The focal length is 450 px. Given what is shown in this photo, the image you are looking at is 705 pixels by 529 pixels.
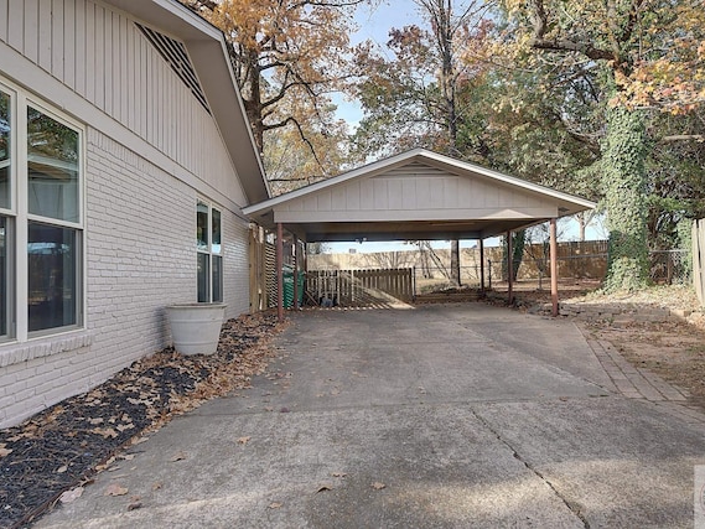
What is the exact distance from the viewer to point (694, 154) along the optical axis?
15443 mm

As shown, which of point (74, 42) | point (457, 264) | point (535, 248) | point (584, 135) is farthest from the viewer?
point (535, 248)

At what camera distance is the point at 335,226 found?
46.2 ft

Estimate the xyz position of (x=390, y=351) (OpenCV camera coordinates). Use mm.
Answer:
(637, 1425, 7313)

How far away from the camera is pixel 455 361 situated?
6470mm

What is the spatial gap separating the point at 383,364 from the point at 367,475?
11.2 feet

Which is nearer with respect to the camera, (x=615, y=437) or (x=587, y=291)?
(x=615, y=437)

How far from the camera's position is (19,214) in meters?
3.81

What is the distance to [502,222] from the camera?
13236 mm

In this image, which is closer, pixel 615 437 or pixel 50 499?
pixel 50 499

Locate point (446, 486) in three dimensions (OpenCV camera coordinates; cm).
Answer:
(60, 141, 282)

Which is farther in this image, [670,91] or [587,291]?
[587,291]

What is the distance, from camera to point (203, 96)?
883 cm

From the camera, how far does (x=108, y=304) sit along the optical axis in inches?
205

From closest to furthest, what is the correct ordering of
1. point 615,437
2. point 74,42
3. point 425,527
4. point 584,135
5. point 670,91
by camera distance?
point 425,527 < point 615,437 < point 74,42 < point 670,91 < point 584,135

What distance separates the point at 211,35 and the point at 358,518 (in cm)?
735

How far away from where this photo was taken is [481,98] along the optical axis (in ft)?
58.3

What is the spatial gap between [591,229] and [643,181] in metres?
31.2

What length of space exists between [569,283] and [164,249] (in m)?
17.8

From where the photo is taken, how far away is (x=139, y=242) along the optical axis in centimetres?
605

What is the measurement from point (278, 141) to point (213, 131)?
22314 mm

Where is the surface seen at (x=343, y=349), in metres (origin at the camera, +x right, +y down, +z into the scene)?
(-0.14, 1.44, 7.53)

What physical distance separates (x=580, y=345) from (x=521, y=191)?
4817 mm
